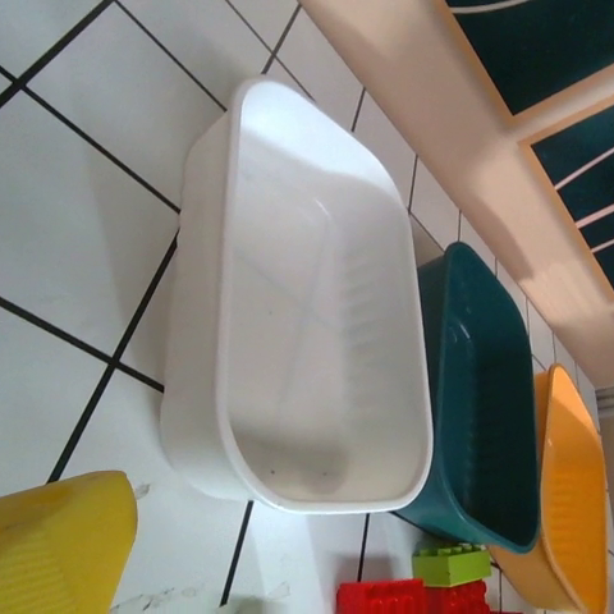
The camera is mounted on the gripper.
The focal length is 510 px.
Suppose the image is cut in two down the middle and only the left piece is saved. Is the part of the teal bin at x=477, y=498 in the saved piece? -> no
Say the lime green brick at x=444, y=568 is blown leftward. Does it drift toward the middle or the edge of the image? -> the middle
